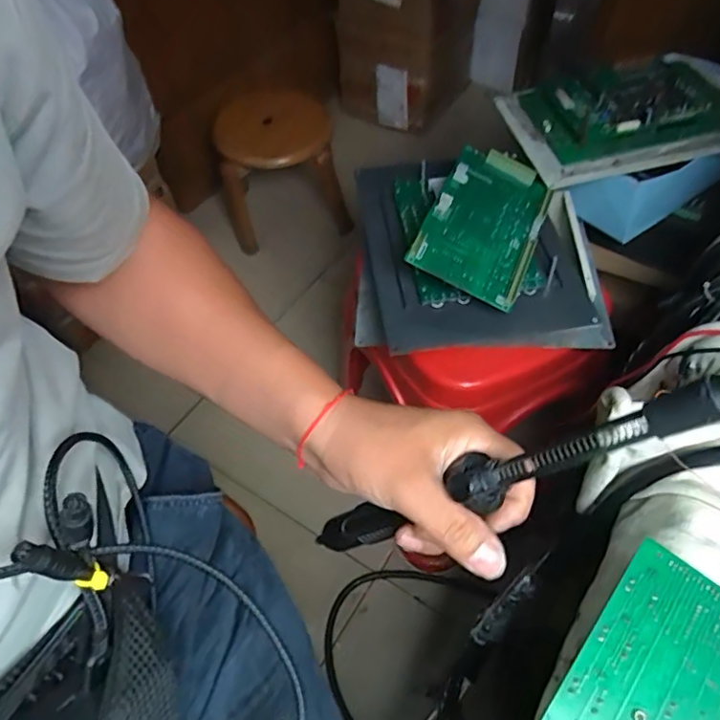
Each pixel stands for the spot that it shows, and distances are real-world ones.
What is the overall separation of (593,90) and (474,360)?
39.8 centimetres

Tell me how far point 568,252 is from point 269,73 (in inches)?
40.90

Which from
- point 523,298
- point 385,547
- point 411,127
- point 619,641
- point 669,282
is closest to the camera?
point 619,641

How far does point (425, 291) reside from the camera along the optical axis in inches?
23.41

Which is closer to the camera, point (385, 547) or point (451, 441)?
point (451, 441)

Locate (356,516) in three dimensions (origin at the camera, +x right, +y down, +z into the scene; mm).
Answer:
(-1, 105, 380)

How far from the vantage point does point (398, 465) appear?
0.302 meters

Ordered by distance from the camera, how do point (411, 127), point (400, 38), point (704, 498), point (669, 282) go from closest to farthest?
point (704, 498) < point (669, 282) < point (400, 38) < point (411, 127)

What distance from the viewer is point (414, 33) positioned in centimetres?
128.2

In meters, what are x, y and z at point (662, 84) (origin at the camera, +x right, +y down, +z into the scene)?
(0.398, -0.362, 0.691)

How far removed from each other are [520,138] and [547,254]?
0.692 ft

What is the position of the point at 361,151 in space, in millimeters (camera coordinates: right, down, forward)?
(9, -602, 1601)

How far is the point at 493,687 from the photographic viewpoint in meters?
0.696

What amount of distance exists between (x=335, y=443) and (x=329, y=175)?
47.44 inches

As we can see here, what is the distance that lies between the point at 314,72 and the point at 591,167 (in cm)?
103.5

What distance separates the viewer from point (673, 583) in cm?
28.5

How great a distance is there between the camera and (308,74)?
57.06 inches

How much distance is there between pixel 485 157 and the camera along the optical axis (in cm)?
63.6

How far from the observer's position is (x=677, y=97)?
66.7cm

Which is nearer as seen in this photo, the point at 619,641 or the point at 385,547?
the point at 619,641

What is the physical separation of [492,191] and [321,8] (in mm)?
1033

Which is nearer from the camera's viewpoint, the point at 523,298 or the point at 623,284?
the point at 523,298

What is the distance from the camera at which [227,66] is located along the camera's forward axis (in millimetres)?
1293
